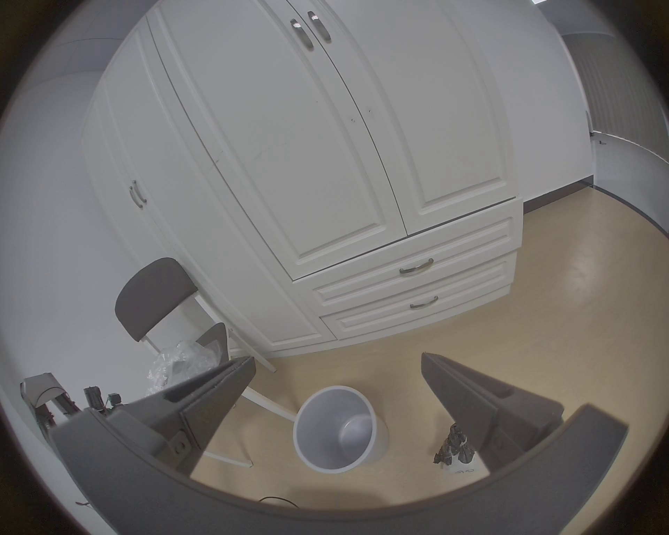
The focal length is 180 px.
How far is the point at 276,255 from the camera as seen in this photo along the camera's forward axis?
0.563m

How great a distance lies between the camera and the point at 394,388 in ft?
1.869

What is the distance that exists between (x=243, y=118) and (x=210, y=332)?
0.744 metres

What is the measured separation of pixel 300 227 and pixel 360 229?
172mm

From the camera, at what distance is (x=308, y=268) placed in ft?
1.901

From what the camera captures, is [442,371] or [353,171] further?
[353,171]

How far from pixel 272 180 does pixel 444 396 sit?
517 mm

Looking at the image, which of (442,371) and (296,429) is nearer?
(442,371)

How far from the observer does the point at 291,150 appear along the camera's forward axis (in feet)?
1.283

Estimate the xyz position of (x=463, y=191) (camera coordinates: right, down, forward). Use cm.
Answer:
(35.6, -20.9, 40.7)

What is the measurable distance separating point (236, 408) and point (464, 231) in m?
1.290

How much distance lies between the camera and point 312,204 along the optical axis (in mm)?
468

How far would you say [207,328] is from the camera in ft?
2.824

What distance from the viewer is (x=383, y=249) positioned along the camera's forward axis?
51.2cm

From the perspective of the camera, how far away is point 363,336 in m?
0.777

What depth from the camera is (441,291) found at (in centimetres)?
59.1

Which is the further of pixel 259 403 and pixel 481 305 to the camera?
pixel 481 305

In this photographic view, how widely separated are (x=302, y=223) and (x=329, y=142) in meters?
0.225

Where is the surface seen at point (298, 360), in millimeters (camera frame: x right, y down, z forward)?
(-187, 490, 889)

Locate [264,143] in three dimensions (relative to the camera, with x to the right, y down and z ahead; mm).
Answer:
(-175, -314, 382)

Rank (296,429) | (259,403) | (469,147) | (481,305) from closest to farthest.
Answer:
(469,147) < (296,429) < (259,403) < (481,305)

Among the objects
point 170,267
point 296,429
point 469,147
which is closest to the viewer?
point 469,147

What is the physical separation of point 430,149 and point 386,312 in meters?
0.555
